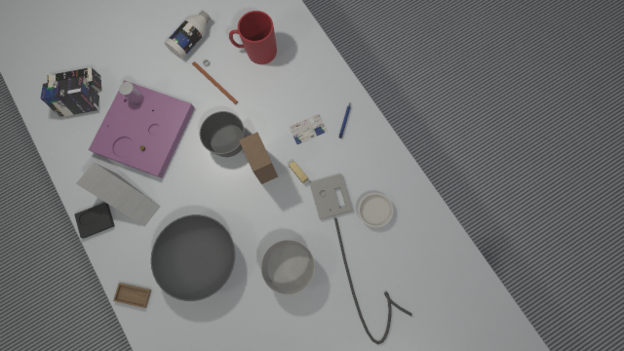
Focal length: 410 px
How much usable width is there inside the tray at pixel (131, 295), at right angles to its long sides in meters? Approximately 0.034 m.
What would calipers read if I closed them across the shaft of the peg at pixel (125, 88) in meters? Approximately 0.034 m.
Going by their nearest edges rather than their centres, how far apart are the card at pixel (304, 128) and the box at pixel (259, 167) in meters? Approximately 0.077 m.
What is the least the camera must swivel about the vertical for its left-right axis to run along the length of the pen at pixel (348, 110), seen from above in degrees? Approximately 74 degrees.
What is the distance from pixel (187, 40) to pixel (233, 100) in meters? Approximately 0.197 m.
